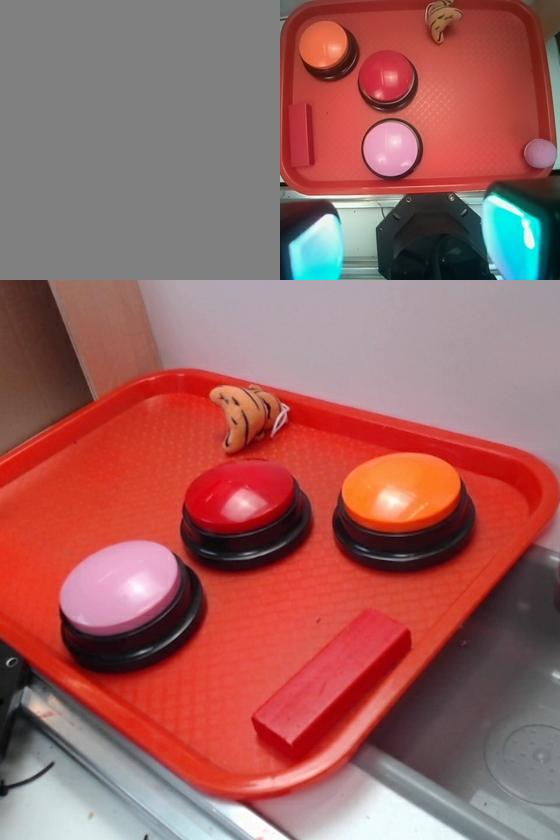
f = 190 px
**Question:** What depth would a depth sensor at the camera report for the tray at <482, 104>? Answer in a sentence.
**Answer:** The z-distance from the camera to the tray at <482, 104> is 289 millimetres.

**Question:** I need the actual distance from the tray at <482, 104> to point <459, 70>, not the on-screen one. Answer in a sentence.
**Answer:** Between the tray at <482, 104> and point <459, 70>, the distance is 62 millimetres.

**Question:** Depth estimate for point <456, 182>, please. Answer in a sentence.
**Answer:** The camera is separated from point <456, 182> by 270 millimetres.

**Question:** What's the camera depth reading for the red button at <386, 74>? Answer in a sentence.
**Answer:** The red button at <386, 74> lies at roughly 246 millimetres from the camera.

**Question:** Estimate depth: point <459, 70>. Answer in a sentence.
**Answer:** The depth at point <459, 70> is 291 millimetres.

